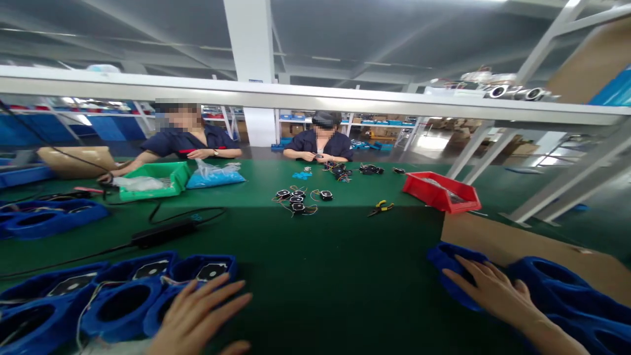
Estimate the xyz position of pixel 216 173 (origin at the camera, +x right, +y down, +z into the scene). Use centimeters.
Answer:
(-45.0, -3.9, 71.4)

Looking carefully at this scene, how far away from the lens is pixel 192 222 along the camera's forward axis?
1.418ft

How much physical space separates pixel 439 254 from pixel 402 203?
0.310 meters

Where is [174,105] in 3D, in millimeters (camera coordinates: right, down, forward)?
(-795, -562, 877)

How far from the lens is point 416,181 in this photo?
68.0cm

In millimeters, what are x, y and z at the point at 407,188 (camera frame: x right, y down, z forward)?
(449, 58, 732)

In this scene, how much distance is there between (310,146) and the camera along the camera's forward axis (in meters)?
1.144

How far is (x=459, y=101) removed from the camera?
386mm

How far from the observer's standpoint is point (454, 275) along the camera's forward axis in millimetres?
301

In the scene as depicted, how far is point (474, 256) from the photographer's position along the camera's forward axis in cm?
35.8

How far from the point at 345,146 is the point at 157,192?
1072mm

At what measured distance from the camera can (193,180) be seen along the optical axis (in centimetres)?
68.5

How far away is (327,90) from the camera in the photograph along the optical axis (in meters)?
0.363

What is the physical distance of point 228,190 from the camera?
0.738 meters

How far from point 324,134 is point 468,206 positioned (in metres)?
0.885

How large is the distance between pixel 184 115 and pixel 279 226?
1003 millimetres
